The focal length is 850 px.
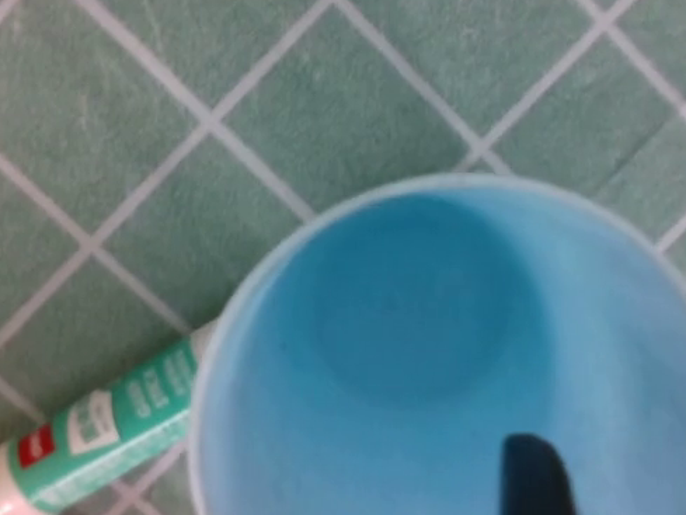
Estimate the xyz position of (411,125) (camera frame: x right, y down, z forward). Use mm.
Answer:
(18, -34, 220)

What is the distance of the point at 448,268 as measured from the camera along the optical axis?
0.22 metres

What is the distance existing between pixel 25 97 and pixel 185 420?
0.09m

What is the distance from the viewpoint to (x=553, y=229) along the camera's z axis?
6.40 inches

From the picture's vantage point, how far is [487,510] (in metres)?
0.17

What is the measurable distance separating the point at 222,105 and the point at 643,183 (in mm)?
113

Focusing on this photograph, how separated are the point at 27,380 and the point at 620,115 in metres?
0.17

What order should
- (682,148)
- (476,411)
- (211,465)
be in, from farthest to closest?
(682,148), (476,411), (211,465)

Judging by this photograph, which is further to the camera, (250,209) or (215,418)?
(250,209)

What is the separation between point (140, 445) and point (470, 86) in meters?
0.12

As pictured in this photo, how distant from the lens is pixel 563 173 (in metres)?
0.23

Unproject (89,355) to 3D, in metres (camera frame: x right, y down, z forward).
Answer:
(-0.066, 0.026, 0.223)

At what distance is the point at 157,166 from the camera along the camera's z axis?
218 mm

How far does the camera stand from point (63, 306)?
0.725 ft

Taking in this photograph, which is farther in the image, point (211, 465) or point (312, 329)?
point (312, 329)

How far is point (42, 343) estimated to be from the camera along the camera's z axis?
8.73 inches

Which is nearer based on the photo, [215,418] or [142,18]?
[215,418]

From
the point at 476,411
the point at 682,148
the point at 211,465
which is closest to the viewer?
the point at 211,465

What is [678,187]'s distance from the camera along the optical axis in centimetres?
22.7

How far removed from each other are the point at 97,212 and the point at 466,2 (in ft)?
0.36

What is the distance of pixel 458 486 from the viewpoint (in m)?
0.18

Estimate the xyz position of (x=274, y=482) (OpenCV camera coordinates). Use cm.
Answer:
(-1.3, 4.2, 15.8)

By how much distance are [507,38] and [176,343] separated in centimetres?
11.5
